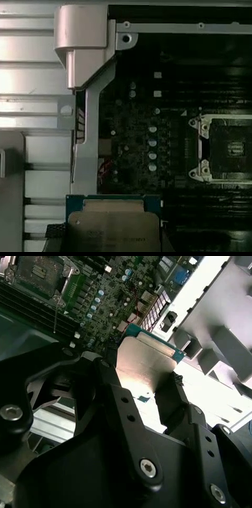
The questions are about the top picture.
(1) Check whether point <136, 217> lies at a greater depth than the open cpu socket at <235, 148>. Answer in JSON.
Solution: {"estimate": false}
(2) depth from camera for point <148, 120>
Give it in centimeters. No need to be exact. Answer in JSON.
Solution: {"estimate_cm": 37}
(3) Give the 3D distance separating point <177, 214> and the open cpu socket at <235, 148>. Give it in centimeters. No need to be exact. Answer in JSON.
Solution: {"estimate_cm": 9}
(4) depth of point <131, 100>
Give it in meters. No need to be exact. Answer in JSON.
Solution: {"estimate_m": 0.37}
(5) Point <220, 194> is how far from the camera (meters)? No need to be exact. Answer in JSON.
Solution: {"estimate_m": 0.37}
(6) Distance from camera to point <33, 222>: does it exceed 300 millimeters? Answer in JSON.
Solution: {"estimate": true}
